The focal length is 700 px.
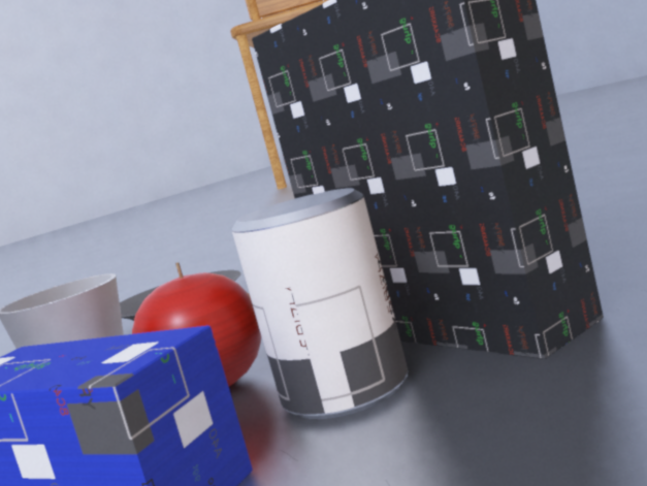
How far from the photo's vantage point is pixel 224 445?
1.052ft

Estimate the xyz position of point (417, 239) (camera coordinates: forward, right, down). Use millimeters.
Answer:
(418, 56, -2)

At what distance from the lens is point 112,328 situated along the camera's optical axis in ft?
1.683

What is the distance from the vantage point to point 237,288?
0.452m

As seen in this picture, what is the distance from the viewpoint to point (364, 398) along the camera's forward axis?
0.366 metres

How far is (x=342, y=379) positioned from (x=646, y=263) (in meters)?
0.251

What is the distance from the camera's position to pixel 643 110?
58.52 inches

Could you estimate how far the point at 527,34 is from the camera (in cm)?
37.1

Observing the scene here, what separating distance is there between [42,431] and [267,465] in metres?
0.103

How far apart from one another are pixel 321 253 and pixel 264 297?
40mm

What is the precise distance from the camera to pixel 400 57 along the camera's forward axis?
0.383 meters

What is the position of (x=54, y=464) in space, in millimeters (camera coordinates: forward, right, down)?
(300, -113, 93)

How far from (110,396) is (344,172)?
0.227m

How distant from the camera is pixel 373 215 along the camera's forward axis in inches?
17.41

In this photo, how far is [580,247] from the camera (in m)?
0.395

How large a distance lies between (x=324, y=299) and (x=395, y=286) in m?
0.102

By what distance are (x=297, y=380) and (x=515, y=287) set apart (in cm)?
12.4

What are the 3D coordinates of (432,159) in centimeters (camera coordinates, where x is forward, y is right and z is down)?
(38.9, 6.1, -4.6)
